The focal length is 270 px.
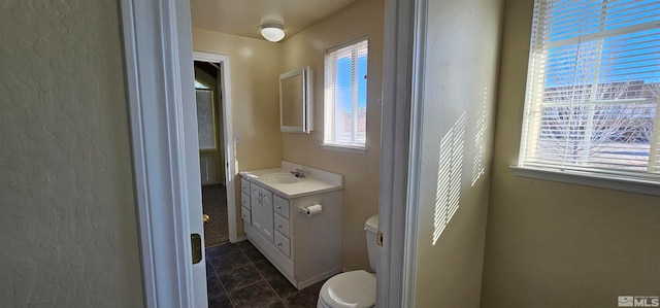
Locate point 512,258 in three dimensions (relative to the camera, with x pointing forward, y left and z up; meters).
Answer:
(1.51, -1.02, -0.58)

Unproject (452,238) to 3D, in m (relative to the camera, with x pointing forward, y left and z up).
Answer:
(1.32, -0.59, -0.41)

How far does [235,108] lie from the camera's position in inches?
118

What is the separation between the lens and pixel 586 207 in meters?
1.24

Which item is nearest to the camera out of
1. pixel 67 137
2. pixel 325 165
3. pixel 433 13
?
pixel 67 137

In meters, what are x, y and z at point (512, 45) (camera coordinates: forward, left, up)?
(1.42, -0.95, 0.57)

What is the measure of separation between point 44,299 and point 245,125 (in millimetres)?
2720

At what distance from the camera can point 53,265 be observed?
0.49 meters

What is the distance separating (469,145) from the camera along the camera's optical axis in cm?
133

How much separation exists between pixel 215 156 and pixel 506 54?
539cm

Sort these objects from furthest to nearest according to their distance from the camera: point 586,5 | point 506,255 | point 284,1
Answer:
point 284,1 > point 506,255 > point 586,5

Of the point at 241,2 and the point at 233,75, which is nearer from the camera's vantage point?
the point at 241,2

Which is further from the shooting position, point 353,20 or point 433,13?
point 353,20

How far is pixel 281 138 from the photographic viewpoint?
133 inches

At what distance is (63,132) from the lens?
47cm

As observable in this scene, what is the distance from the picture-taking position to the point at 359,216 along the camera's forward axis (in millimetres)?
2305

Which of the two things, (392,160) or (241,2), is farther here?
(241,2)

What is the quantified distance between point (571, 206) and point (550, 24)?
884mm

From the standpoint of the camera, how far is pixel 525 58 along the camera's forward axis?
1376 mm

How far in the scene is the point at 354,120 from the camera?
234 centimetres

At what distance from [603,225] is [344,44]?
1.99m

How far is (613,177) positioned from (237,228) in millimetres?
3164

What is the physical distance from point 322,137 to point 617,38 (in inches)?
79.7
